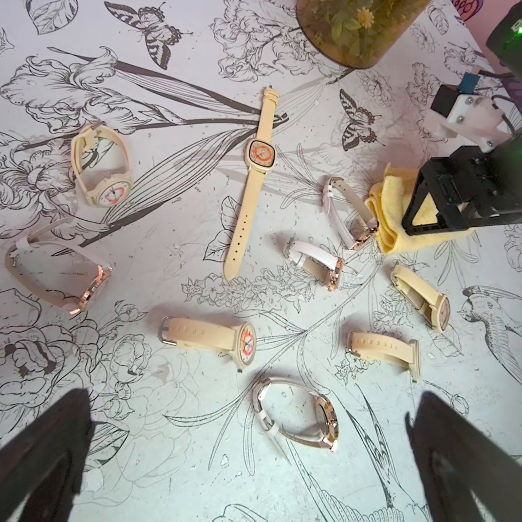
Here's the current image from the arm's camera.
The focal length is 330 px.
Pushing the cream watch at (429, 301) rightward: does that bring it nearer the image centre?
no

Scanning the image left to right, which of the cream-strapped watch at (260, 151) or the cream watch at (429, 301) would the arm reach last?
the cream watch

